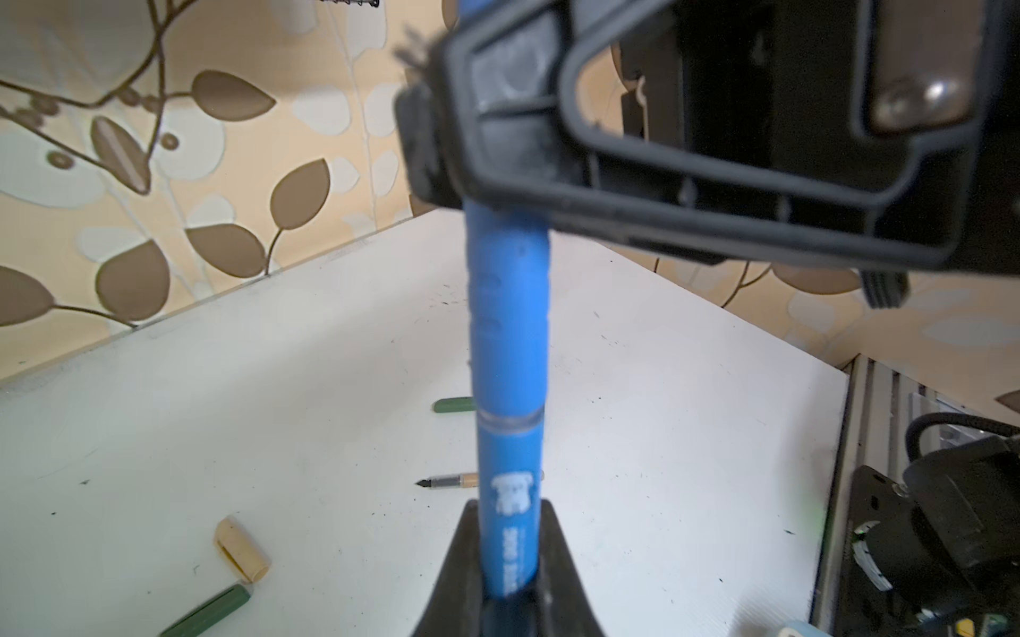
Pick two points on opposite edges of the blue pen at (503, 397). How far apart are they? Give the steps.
True size ≈ 1.1 cm
Endpoints: (475, 399), (546, 395)
Size in the image = √((546 - 475)² + (399 - 395)²) = 71 px
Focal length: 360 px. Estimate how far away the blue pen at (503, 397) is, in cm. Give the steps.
Depth = focal length · true size / size in the image = 360 · 1.1 / 71 = 5.6 cm
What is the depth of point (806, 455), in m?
0.402
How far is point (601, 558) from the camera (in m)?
0.313
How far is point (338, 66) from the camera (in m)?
0.498
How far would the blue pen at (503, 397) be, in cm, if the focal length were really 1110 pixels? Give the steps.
Depth = focal length · true size / size in the image = 1110 · 1.1 / 71 = 17.2 cm
